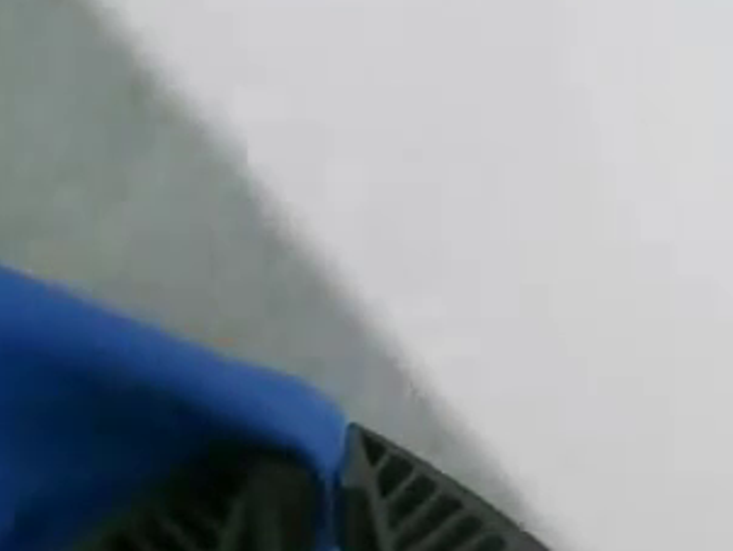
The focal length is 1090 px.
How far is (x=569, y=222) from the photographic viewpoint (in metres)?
0.387

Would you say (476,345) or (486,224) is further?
(476,345)

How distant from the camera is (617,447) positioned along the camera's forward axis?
0.475 m

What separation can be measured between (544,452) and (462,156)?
0.174 meters

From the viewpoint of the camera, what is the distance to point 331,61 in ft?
1.236

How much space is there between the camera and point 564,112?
353 millimetres

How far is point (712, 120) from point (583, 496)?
23.6cm

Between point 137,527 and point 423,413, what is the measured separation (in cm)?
37.8

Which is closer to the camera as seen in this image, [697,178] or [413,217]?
[697,178]

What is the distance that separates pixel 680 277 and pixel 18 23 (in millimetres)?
242

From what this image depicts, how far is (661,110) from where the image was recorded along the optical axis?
1.105 feet

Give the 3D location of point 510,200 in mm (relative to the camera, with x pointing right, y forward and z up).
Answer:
(52, 391, 27)

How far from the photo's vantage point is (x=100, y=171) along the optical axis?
376mm

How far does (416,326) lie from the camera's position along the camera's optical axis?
0.467 metres

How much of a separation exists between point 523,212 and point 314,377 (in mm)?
109

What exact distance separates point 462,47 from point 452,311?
134 millimetres

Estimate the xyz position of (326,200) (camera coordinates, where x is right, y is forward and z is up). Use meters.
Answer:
(-0.016, 0.429, 0.030)

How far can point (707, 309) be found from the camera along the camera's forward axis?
15.43 inches

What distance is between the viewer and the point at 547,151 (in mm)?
367

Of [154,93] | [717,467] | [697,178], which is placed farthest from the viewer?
[717,467]

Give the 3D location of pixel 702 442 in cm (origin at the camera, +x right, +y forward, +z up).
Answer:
(13.8, 45.1, -6.9)

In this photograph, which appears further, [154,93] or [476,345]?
[476,345]

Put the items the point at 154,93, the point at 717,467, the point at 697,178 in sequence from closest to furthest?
the point at 697,178, the point at 154,93, the point at 717,467
